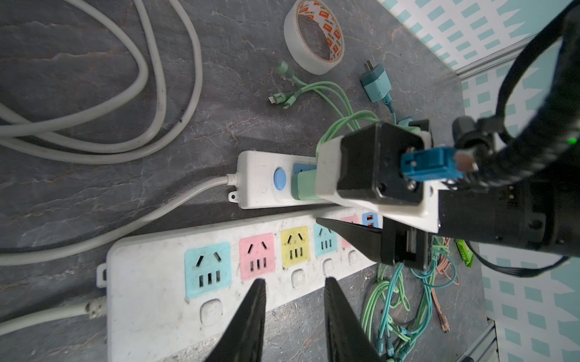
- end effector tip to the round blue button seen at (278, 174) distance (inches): 5
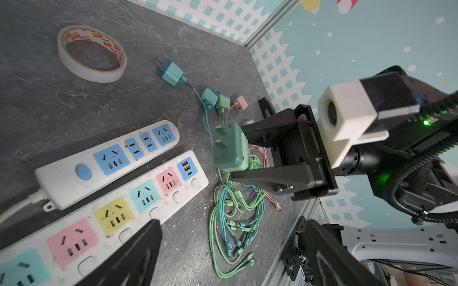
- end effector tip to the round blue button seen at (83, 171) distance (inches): 9
